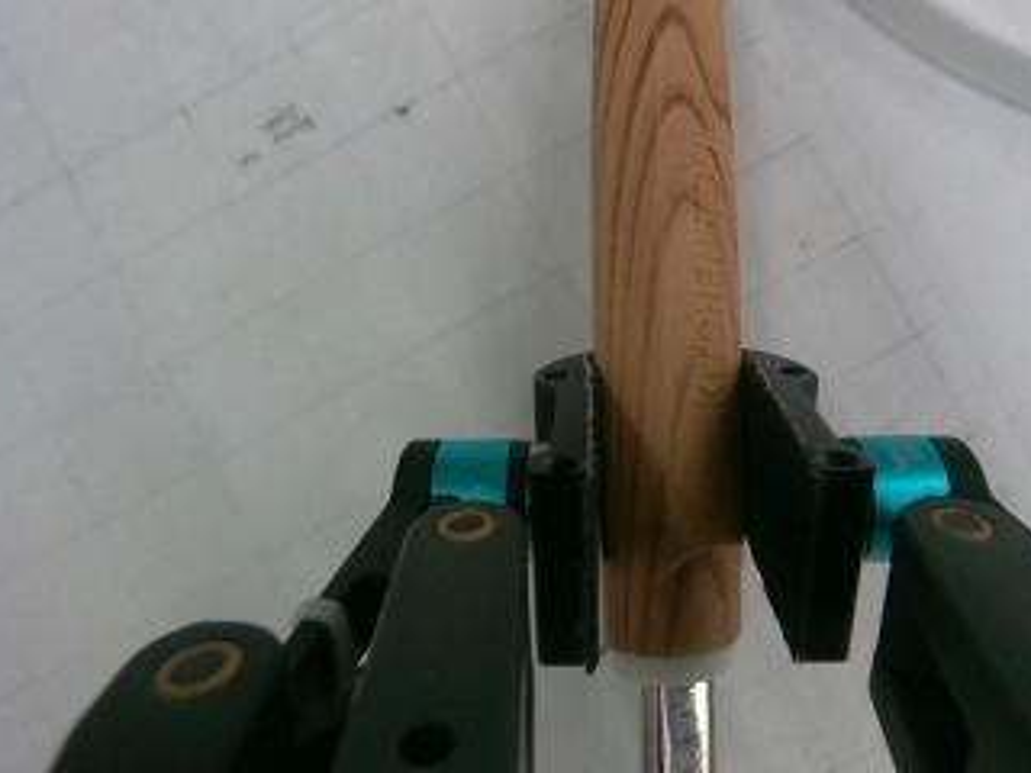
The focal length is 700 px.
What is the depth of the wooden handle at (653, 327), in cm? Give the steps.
Physical size ~ 1.9 cm
Endpoints: (596, 329), (738, 326)
Size in the image = sqrt((738 - 596)**2 + (329 - 326)**2) = 142 px
Depth = focal length * physical size / size in the image = 700 * 1.9 / 142 = 9.4 cm
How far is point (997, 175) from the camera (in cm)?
11.6
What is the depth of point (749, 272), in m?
0.118
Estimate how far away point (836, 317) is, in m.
0.117
